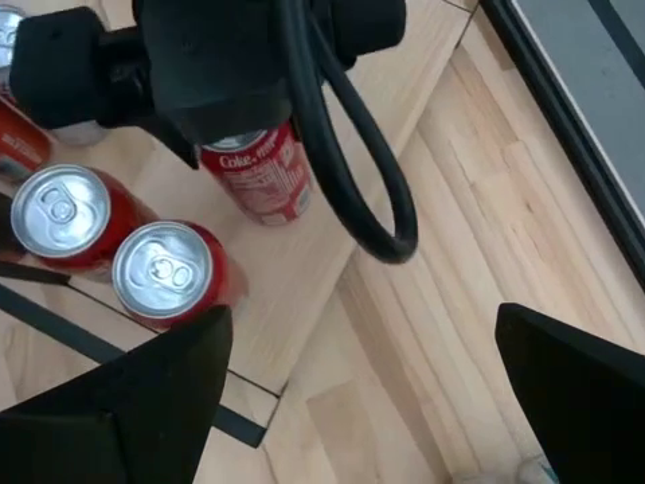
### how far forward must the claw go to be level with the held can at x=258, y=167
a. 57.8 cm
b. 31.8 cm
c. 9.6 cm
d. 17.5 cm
d. 17.5 cm

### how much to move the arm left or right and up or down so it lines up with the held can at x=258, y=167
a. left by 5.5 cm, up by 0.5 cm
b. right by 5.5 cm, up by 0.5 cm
a. left by 5.5 cm, up by 0.5 cm

